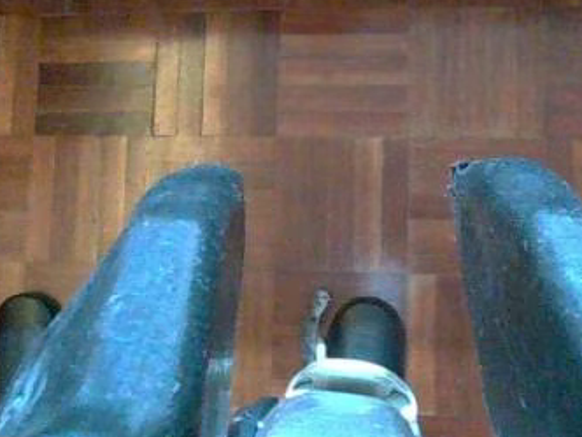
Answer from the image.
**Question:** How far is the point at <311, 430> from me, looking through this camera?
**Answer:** The camera is separated from the point at <311, 430> by 260 millimetres.

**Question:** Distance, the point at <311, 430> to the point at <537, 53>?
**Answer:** The distance from the point at <311, 430> to the point at <537, 53> is 538 millimetres.

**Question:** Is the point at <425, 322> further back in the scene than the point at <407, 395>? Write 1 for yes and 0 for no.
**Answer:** 1

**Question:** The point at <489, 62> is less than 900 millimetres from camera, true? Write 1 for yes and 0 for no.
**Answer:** 1

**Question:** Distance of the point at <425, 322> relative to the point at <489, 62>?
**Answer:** Measured point to point, the point at <489, 62> and the point at <425, 322> are 268 millimetres apart.

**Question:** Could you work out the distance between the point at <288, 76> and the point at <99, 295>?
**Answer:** A string stretched from the point at <288, 76> to the point at <99, 295> would measure 671 millimetres.

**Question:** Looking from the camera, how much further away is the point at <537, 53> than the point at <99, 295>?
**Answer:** Measured from the camera, the point at <537, 53> sits behind the point at <99, 295> by 612 millimetres.

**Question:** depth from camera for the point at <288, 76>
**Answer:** The point at <288, 76> has a depth from the camera of 718 millimetres.

